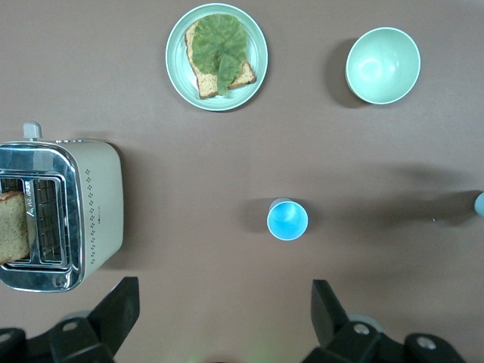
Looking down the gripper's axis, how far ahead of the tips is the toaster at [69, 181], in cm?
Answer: 29.3 centimetres
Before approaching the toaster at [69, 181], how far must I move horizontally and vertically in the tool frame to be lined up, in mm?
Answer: left 262 millimetres, up 42 millimetres
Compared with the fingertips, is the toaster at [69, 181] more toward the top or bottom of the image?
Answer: top
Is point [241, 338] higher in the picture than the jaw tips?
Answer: no
